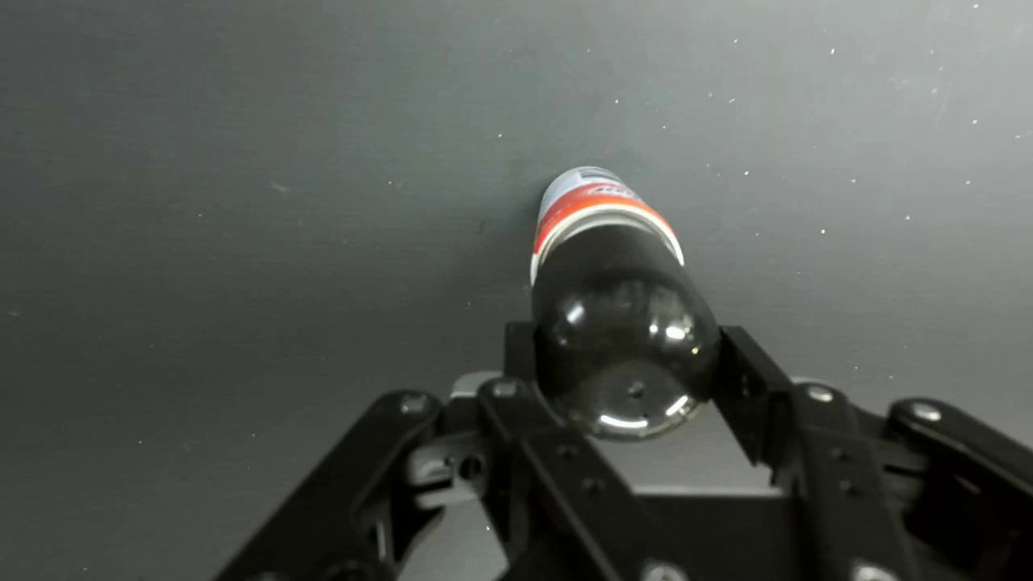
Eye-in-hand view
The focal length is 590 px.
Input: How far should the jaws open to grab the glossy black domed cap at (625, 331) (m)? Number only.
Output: 0.048
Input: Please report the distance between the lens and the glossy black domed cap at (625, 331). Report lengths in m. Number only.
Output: 0.147
